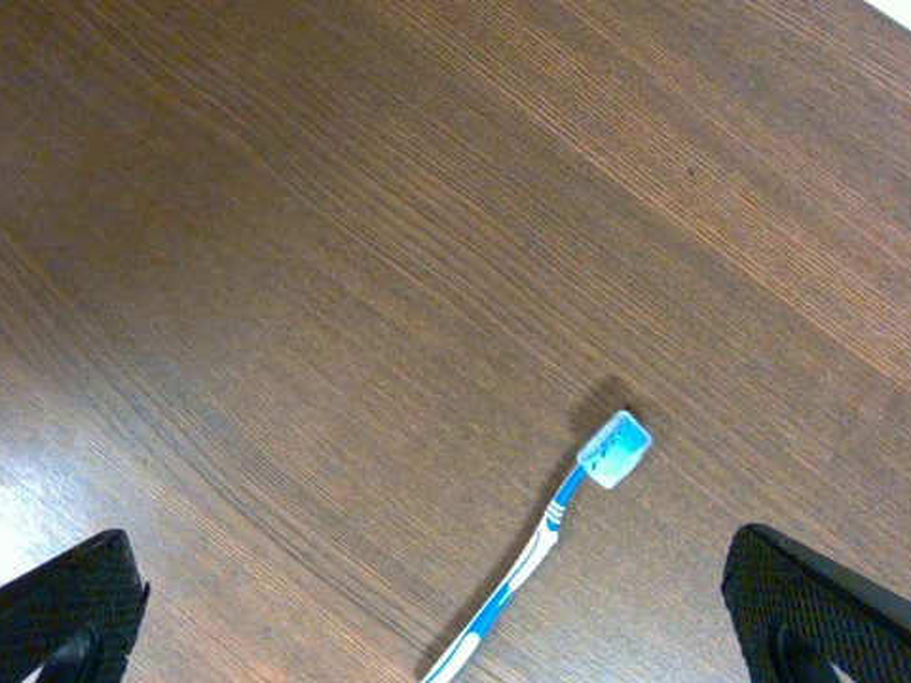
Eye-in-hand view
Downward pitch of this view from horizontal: 87 deg
